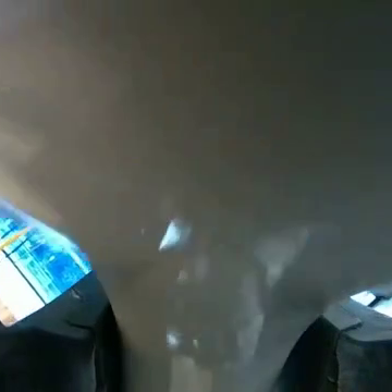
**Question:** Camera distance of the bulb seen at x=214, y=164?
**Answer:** Its depth is about 6.4 cm.

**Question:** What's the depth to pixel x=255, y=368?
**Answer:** Its depth is about 7.3 cm.

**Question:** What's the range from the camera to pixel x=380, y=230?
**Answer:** It's roughly 6.7 cm from the lens.

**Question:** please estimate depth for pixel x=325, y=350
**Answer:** Roughly 6.5 cm from the viewpoint.

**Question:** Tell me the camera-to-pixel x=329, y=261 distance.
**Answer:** That's 7.0 cm.

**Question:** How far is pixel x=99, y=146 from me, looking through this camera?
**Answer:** It's 6.5 cm away.

